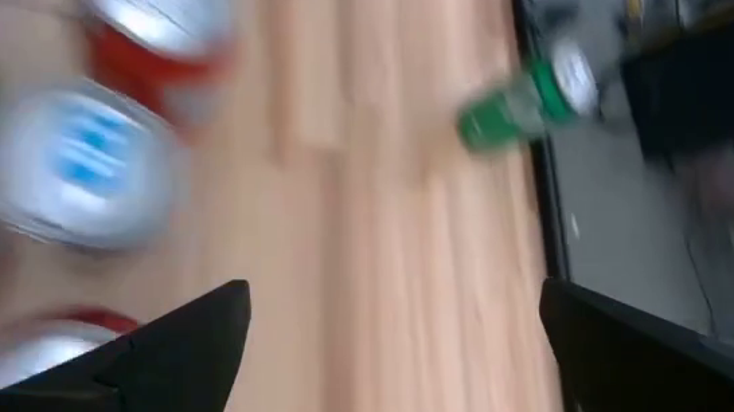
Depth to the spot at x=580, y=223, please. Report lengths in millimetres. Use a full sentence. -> The distance between the camera and the spot at x=580, y=223 comes out to 1872mm.
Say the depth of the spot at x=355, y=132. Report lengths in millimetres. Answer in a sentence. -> From the viewpoint of this photo, the spot at x=355, y=132 is 405mm away.
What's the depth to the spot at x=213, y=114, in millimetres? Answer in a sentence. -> The distance from the camera to the spot at x=213, y=114 is 341mm.
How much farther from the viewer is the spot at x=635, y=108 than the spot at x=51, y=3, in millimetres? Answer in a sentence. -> The spot at x=635, y=108 is more remote from the camera than the spot at x=51, y=3 by 1870mm.
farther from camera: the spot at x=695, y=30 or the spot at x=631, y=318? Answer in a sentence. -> Between the spot at x=695, y=30 and the spot at x=631, y=318, the more distant from the lens is the spot at x=695, y=30.
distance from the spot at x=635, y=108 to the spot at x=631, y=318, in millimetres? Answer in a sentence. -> Measured point to point, the spot at x=635, y=108 and the spot at x=631, y=318 are 2496mm apart.
